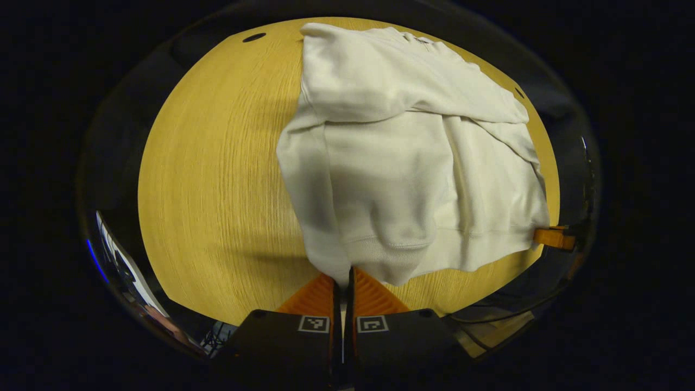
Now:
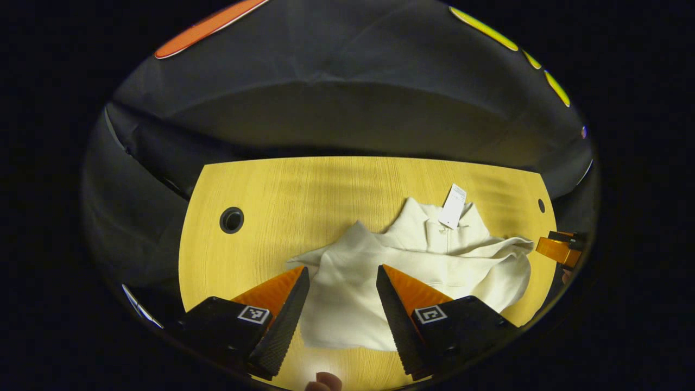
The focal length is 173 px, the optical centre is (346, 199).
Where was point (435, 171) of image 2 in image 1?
hidden
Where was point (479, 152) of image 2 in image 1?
hidden
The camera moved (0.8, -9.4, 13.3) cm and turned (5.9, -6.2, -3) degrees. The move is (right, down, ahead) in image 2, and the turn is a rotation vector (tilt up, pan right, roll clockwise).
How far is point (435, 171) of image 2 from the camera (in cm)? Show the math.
In image 1: hidden, so can't triangulate
Depth ≈ 30.7 cm
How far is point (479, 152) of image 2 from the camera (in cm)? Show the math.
In image 1: hidden, so can't triangulate
Depth ≈ 29.1 cm
